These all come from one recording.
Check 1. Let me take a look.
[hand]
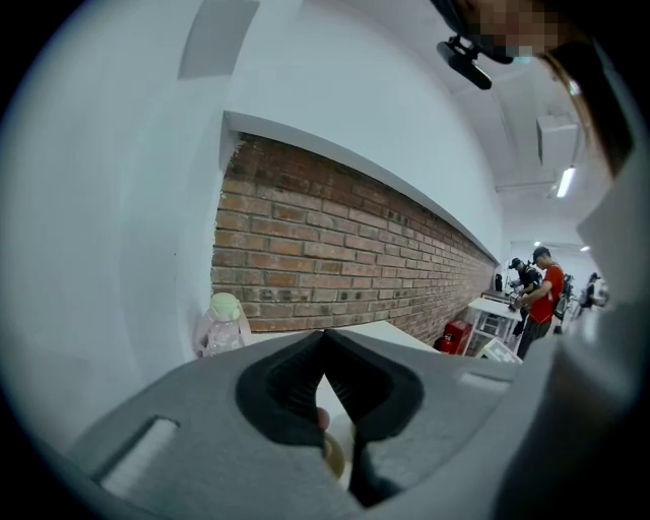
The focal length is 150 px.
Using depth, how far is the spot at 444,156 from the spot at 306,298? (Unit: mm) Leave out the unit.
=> 1137
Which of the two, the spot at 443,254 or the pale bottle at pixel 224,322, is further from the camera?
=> spot at 443,254
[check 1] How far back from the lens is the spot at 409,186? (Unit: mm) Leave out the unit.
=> 579
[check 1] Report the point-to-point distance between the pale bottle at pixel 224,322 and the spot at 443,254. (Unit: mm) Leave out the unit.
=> 1387
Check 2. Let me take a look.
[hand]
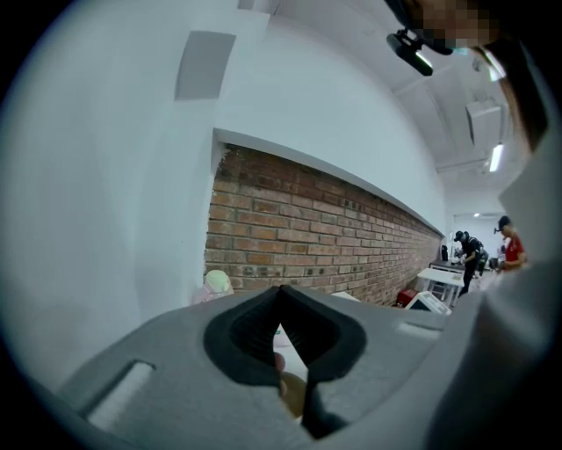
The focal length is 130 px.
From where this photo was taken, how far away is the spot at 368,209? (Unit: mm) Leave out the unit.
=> 839
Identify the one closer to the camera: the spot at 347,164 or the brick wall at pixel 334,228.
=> spot at 347,164
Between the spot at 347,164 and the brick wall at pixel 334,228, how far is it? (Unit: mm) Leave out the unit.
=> 349
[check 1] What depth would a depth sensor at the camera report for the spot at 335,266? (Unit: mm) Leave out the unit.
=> 613
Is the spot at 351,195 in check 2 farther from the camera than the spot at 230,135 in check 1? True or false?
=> true
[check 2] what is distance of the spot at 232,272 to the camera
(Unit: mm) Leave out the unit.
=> 526
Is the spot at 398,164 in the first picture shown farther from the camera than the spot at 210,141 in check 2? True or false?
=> true
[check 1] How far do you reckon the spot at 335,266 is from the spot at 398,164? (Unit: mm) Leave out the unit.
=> 483
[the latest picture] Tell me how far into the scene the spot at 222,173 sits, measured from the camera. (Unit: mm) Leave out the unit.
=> 510
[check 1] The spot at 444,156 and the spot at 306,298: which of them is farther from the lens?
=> spot at 444,156
